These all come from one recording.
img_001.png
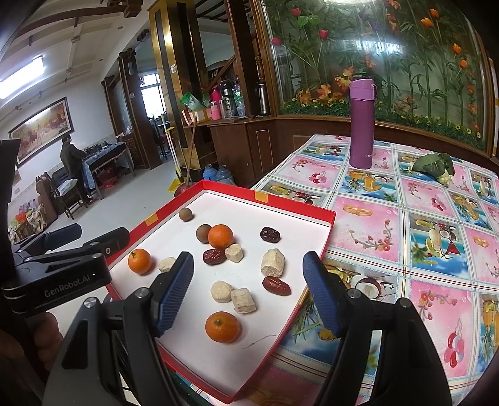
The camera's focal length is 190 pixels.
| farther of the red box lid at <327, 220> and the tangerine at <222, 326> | The red box lid. |
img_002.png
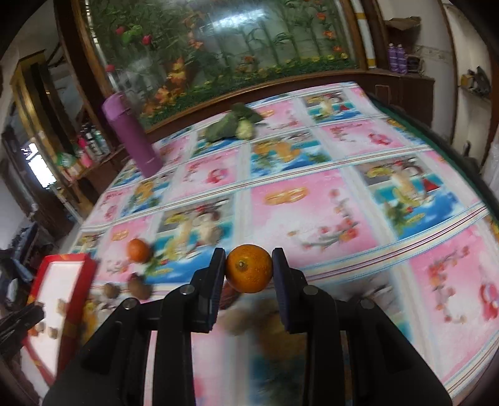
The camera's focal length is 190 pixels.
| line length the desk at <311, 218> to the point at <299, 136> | 8.2 inches. |
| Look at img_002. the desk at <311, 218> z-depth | 7.7 inches. |
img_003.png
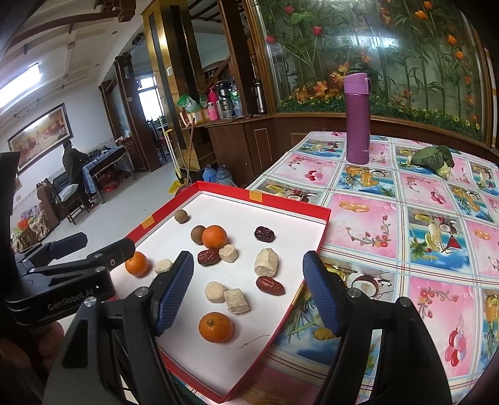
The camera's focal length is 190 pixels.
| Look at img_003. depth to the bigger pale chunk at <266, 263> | 7.9 inches. |
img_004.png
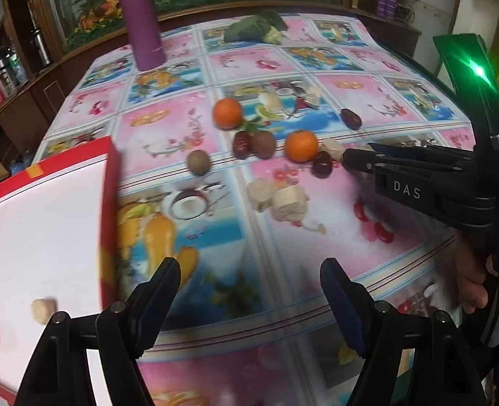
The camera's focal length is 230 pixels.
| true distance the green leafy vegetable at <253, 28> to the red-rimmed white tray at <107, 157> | 15.9 inches. |
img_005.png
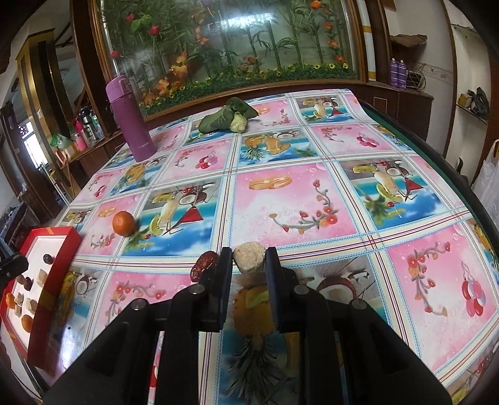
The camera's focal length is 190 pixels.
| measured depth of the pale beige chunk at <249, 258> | 4.8 inches. |
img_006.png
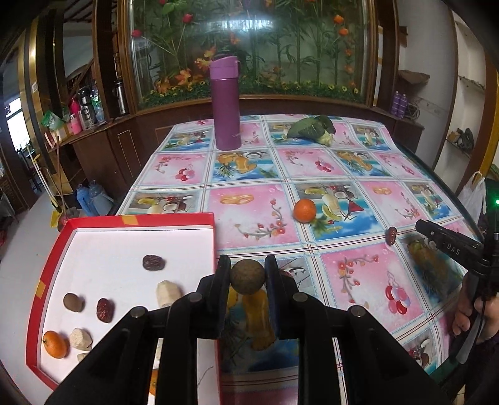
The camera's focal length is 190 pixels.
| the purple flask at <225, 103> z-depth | 14.7 inches. |
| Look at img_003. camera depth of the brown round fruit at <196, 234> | 10.2 inches. |
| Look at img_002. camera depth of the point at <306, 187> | 9.2 inches. |
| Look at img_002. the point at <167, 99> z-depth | 44.2 inches. |
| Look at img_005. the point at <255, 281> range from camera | 5.9 inches. |
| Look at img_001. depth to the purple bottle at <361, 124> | 14.2 inches. |
